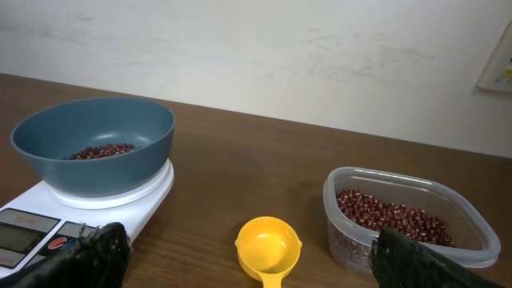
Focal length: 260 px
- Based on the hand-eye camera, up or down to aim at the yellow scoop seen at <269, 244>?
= down
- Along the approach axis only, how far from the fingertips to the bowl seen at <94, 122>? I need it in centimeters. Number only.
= 27.2
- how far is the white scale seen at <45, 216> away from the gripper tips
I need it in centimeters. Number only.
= 29.5
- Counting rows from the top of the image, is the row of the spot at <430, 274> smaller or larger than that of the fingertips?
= larger
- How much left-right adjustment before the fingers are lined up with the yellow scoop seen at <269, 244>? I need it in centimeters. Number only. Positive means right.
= 1.7
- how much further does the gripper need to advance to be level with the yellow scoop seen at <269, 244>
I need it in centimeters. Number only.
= 15.2
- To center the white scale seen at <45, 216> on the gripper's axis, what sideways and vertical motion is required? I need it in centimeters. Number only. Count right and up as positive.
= -22.7, -11.7
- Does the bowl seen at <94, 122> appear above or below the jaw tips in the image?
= above
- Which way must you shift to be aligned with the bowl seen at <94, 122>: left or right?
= left
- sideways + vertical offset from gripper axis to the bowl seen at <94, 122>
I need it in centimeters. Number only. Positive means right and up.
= -22.8, -5.4
